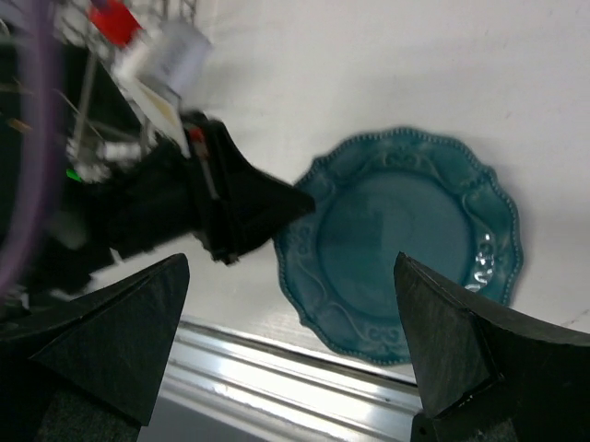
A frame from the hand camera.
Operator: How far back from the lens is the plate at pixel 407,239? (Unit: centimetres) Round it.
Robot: Somewhere near 33 centimetres.
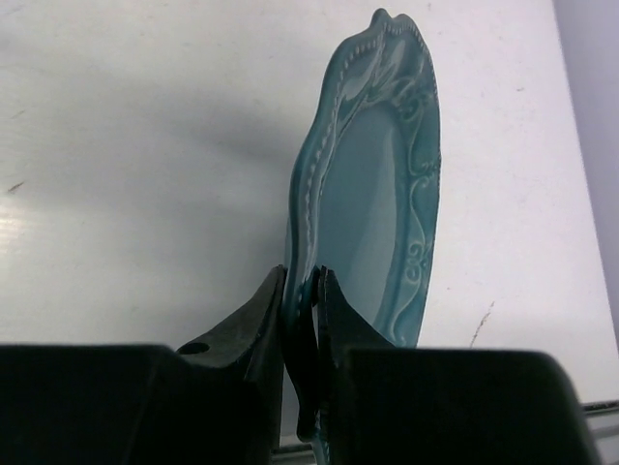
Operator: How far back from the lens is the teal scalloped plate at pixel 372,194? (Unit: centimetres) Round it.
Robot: Somewhere near 19 centimetres.
